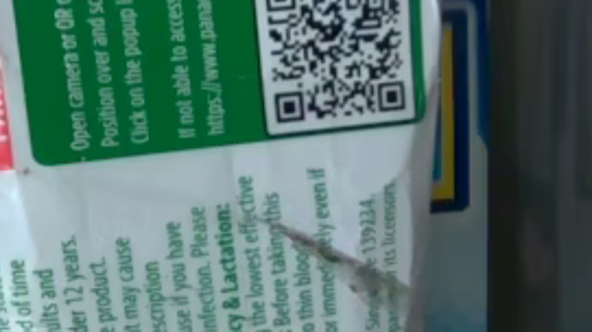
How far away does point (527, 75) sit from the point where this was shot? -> Somewhere near 175 millimeters.
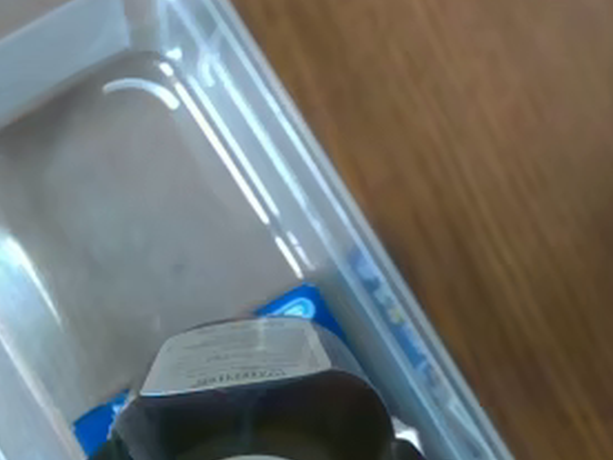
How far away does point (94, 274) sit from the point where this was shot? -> Somewhere near 285 millimeters.
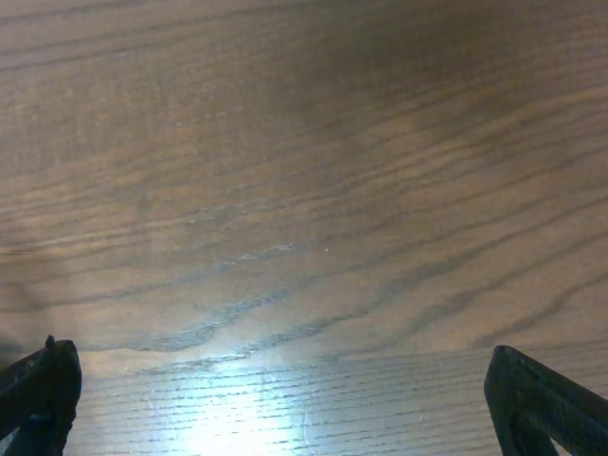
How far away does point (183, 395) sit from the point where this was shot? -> Somewhere near 234 millimeters.
